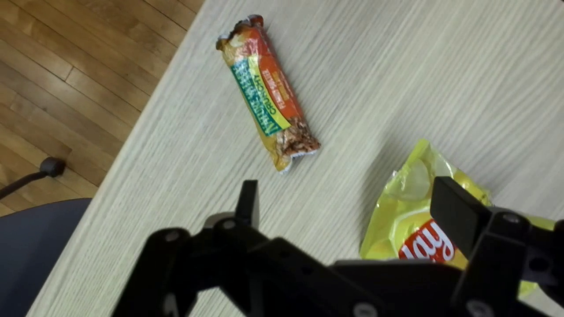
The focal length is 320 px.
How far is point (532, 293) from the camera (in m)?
0.313
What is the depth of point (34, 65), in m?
1.043
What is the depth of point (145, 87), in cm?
105.3
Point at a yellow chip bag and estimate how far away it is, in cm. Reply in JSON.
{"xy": [410, 220], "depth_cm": 25.7}
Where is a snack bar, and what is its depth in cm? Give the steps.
Location: (268, 94)
Opposite edges: (235, 25), (300, 156)
Apparent span = sqrt((300 - 235)^2 + (156 - 25)^2) = 146 px
True span: about 12.2 cm
Distance = focal length * true span / apparent span = 320 * 12.2 / 146 = 26.7 cm
